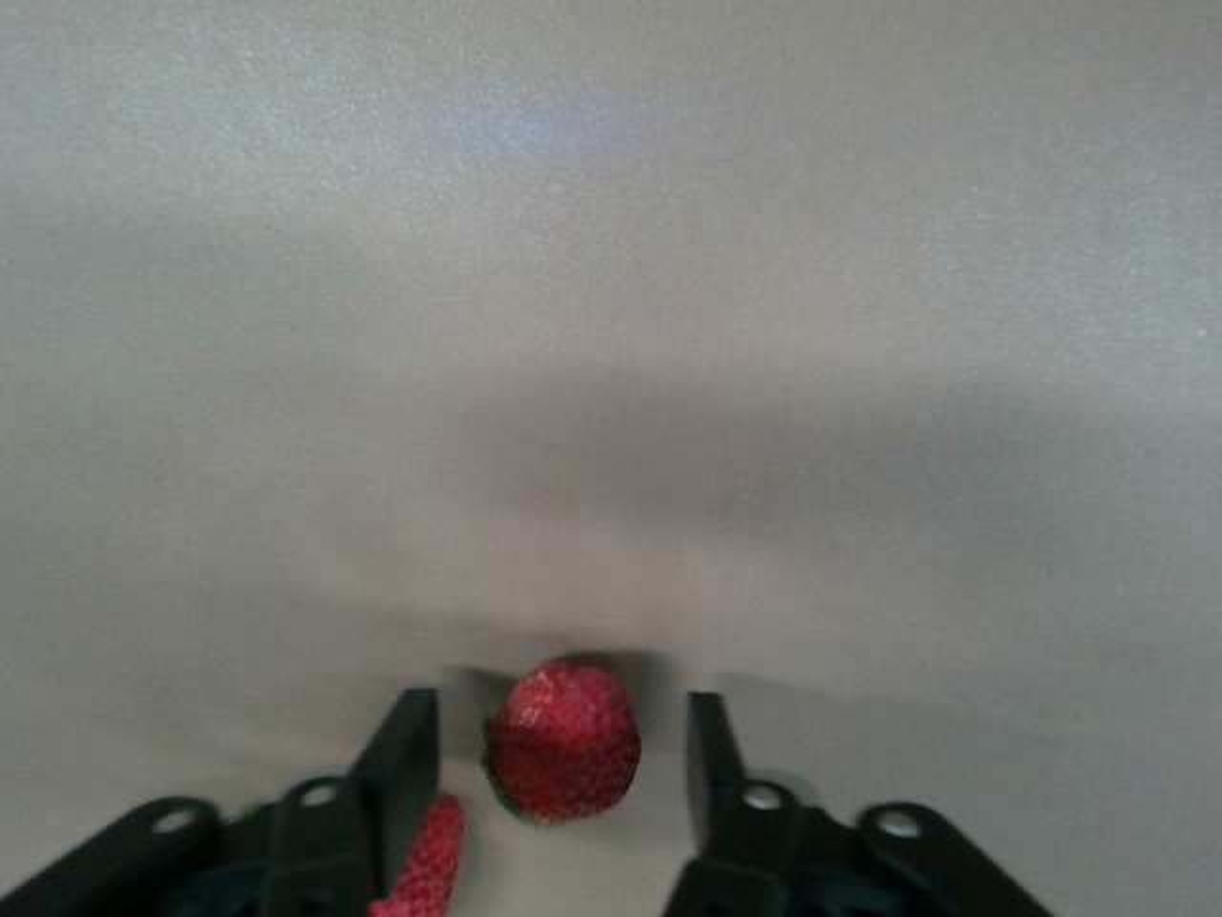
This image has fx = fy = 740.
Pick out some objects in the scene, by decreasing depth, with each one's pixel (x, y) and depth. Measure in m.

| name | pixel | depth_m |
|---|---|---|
| red strawberry | [426, 881] | 0.160 |
| red strawberry | [566, 744] | 0.148 |

